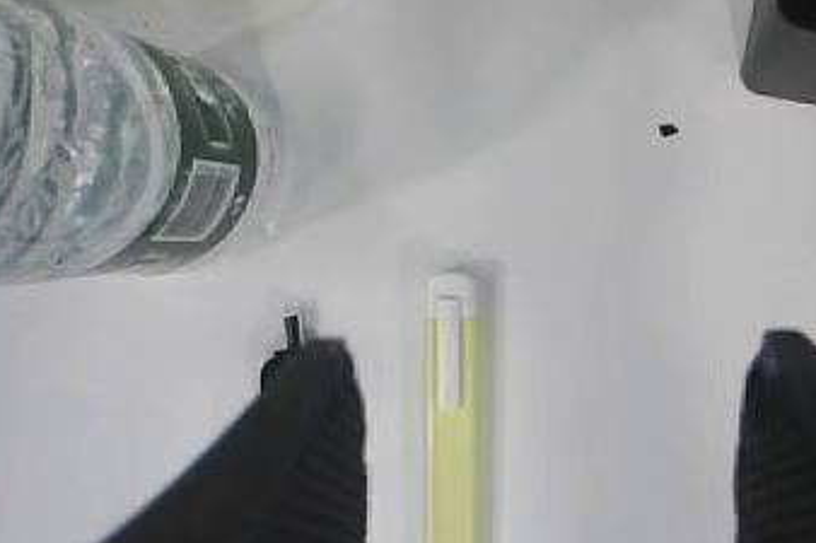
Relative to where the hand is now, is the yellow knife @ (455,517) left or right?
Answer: left
